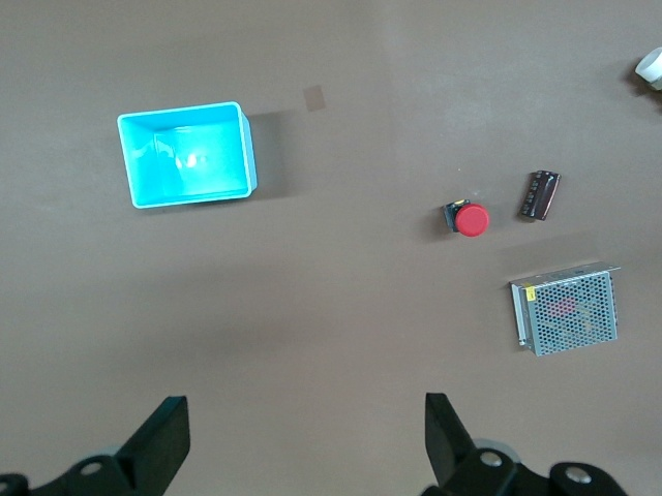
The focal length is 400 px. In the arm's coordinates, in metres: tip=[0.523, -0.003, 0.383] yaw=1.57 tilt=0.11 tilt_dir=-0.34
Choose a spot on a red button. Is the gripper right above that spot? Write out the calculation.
Red button: at (472, 219)
Where the gripper would land: (336, 244)
Error right in the image ≈ 0.160 m
Error up in the image ≈ 0.038 m
Image right, in the arm's axes = (cos(yaw), sin(yaw)) = (cos(1.57), sin(1.57)) = (0.001, 1.000)
Image up, in the arm's axes = (-sin(yaw), cos(yaw)) = (-1.000, 0.001)
Move = error right × image right + error up × image up = 0.160 × (0.001, 1.000) + 0.038 × (-1.000, 0.001) = (-0.038, 0.160) m
New position = tip + move = (0.523, -0.003) + (-0.038, 0.160) = (0.485, 0.157) m
Distance to move = √((-0.038)² + 0.160²) = 0.164 m
Lined up (within 0.02 m)? 0.164 ≥ 0.02, so no
